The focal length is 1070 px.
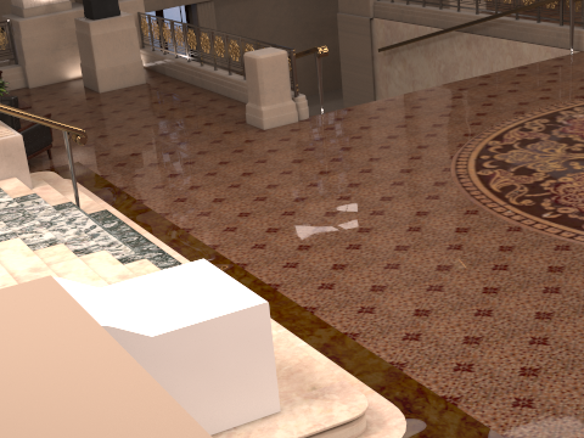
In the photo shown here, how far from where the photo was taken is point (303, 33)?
26.2 meters

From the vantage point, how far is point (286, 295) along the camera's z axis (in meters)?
7.74

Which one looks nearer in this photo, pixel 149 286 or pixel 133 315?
pixel 133 315

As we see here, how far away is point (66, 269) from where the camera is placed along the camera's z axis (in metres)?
7.02

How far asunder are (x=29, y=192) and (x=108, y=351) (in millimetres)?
4658

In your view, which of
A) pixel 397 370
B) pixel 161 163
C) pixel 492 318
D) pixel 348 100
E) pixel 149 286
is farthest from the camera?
pixel 348 100

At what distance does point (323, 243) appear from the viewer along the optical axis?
8.64 metres

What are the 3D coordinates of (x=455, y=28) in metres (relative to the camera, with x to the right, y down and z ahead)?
(2.36, -2.74, 16.12)

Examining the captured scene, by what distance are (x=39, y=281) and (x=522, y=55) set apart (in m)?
10.8

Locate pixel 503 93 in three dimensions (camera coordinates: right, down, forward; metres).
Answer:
(2.41, -1.42, 12.67)

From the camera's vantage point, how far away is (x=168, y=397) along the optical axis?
439 centimetres

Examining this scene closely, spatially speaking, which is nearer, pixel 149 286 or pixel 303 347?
pixel 149 286

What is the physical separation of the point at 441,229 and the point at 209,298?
340cm

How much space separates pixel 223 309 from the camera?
5577 mm

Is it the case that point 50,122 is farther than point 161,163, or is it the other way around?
point 161,163

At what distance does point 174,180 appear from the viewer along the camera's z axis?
1070 cm

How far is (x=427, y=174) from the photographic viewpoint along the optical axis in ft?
33.1

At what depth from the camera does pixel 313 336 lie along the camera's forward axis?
277 inches

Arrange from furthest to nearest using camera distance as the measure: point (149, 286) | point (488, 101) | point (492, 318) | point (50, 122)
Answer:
point (488, 101), point (50, 122), point (492, 318), point (149, 286)

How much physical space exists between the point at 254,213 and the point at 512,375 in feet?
12.2

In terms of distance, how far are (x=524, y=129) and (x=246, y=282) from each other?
4.38 m

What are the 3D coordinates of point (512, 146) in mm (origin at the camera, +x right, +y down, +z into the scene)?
(2132, -686, 10674)

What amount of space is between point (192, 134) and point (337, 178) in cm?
268
